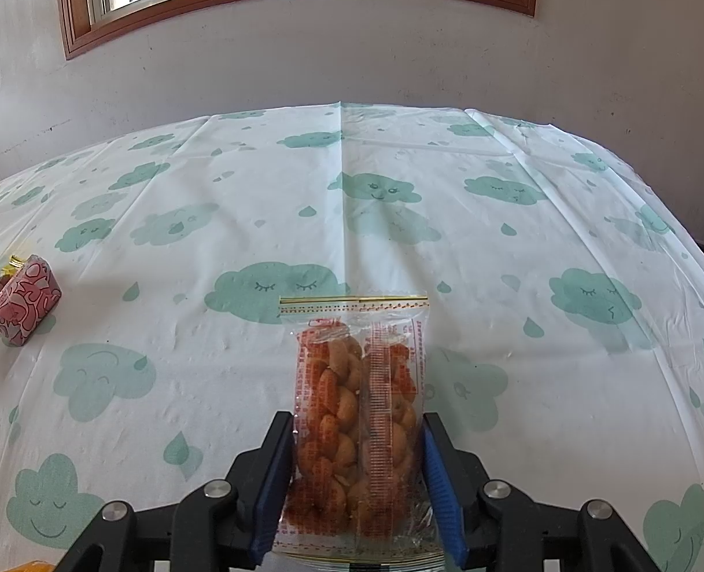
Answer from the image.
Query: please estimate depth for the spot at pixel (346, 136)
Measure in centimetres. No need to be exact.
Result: 33 cm
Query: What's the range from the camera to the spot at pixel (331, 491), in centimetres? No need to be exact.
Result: 9 cm
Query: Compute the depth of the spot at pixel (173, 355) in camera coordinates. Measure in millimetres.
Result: 148 mm
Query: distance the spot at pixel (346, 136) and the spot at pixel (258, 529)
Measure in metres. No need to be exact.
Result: 0.34 m
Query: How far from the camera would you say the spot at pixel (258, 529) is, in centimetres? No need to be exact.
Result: 6 cm
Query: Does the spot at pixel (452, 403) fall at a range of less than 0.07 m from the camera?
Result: No
